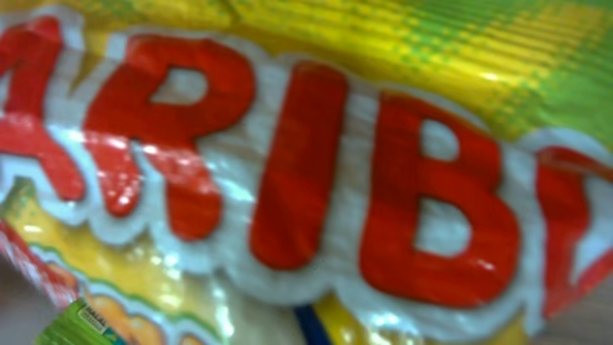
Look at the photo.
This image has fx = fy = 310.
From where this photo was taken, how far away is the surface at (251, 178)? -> Approximately 5.9 centimeters
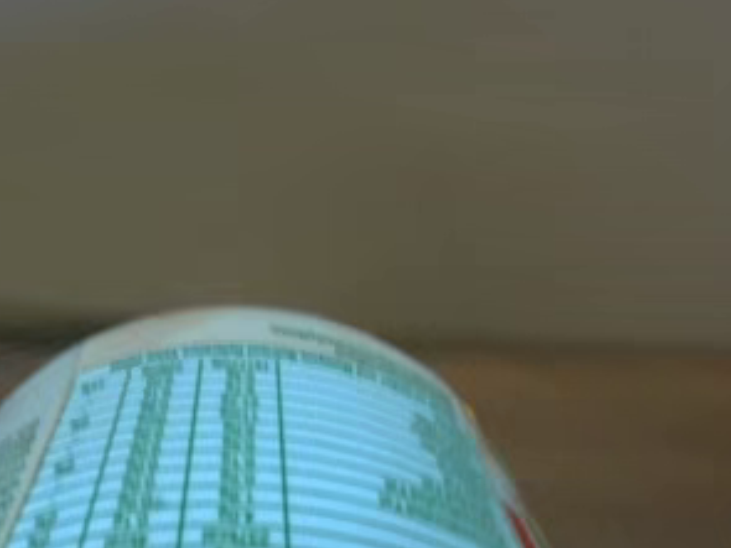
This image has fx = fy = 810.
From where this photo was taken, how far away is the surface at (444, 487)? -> Approximately 8.2 centimeters
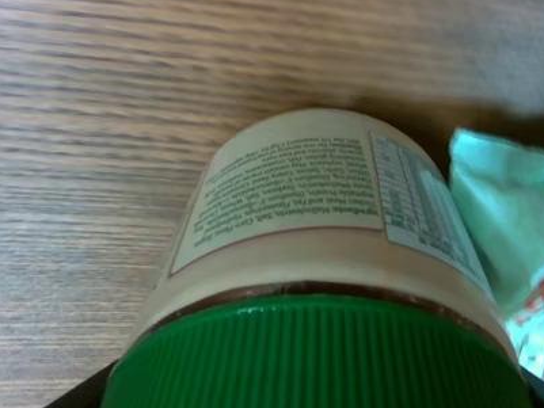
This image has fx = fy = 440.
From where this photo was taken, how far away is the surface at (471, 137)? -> Approximately 9.9 centimeters
